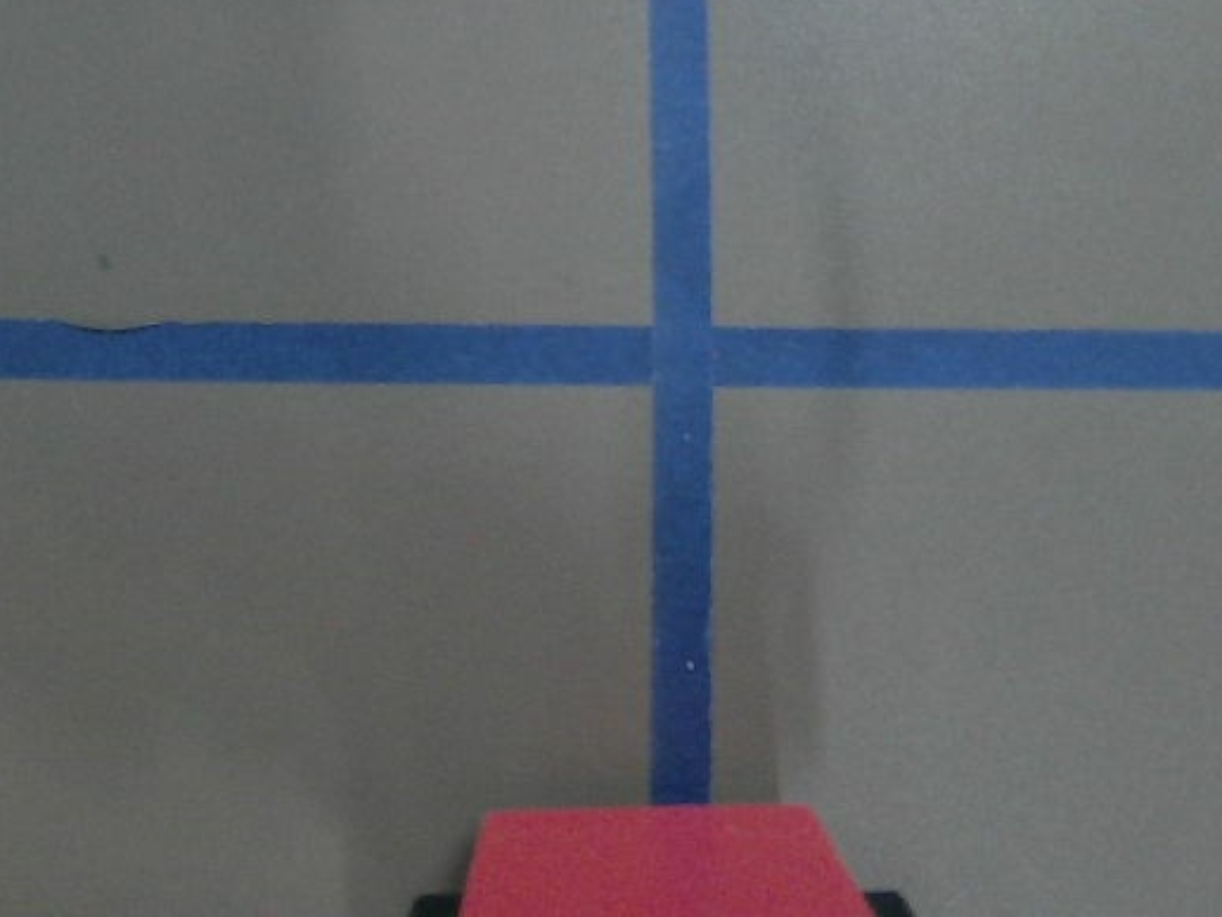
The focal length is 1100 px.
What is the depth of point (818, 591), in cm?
18.2
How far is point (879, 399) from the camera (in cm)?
18.4
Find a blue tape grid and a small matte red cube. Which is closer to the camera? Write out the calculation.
Blue tape grid: pixel (687, 358), depth ~ 18.5 cm
Small matte red cube: pixel (619, 858), depth ~ 15.4 cm
Compare the depths: 15.4 < 18.5
Answer: small matte red cube
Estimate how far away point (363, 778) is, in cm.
18.0
